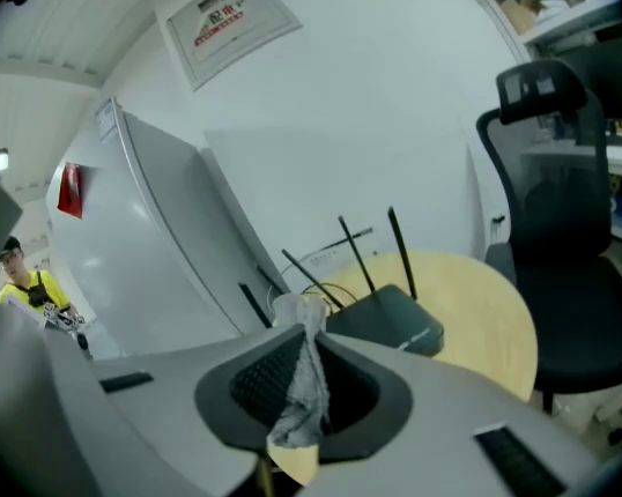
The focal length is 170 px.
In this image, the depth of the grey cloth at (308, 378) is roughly 100mm.
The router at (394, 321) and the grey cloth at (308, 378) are 247mm apart.
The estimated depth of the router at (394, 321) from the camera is 288mm.
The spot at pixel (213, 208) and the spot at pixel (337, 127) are 602mm apart.
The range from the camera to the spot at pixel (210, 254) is 525mm.
